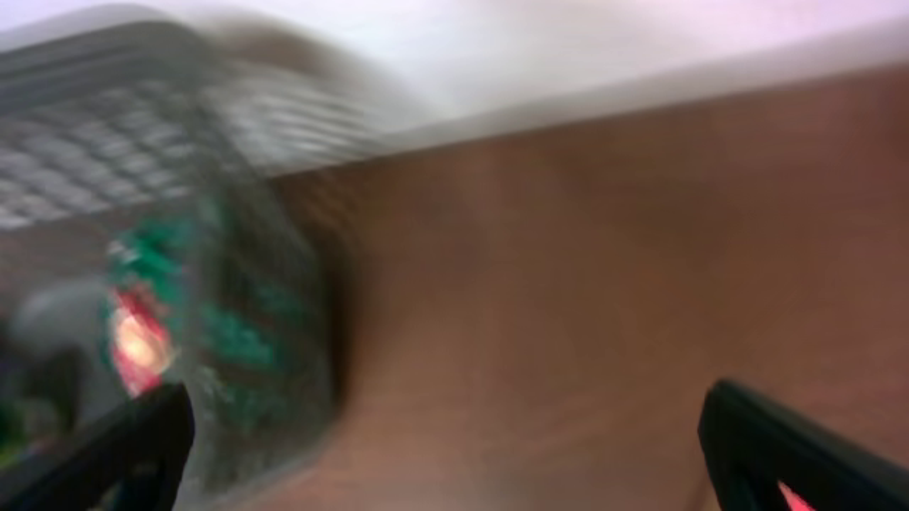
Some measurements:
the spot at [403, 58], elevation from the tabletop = 112 millimeters
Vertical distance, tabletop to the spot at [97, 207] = 61 millimeters
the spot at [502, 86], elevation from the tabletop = 41 millimeters
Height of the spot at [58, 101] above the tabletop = 236 millimeters
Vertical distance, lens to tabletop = 447 millimeters
